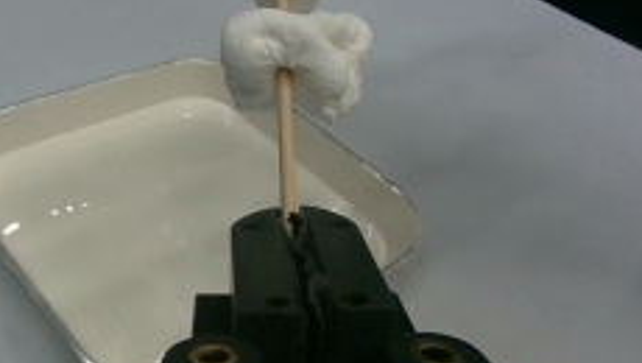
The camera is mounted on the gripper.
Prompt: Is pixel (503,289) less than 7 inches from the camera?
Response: no

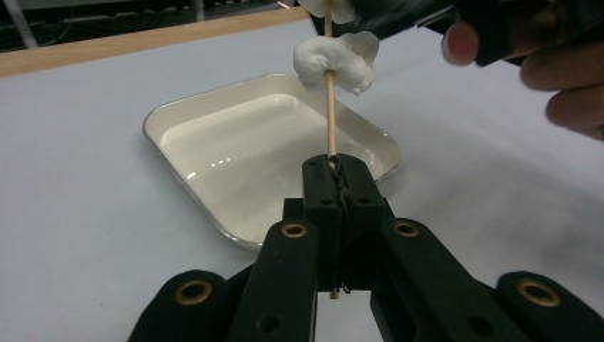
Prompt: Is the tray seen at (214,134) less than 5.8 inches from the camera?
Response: no

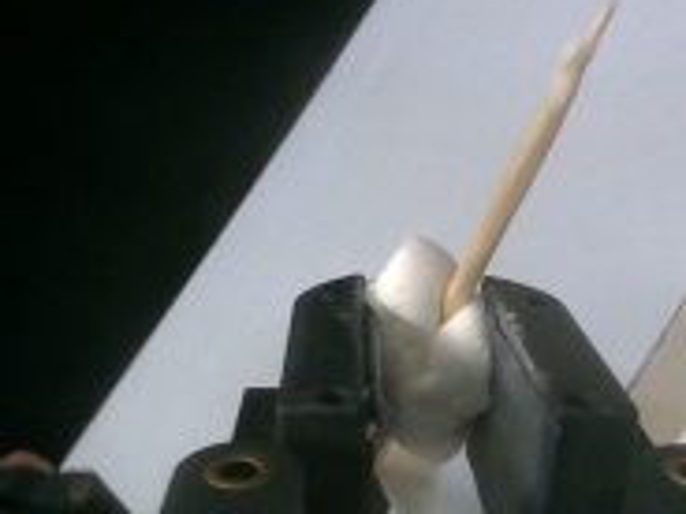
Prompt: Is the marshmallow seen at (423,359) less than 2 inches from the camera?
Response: no

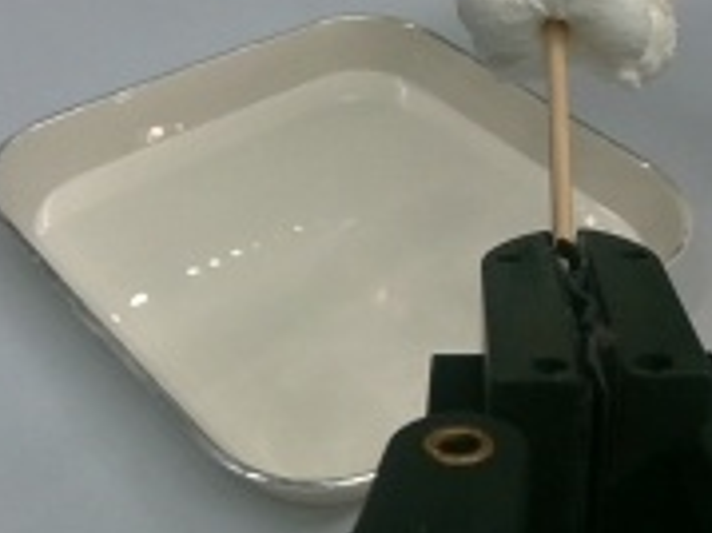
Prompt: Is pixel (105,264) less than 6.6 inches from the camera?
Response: no

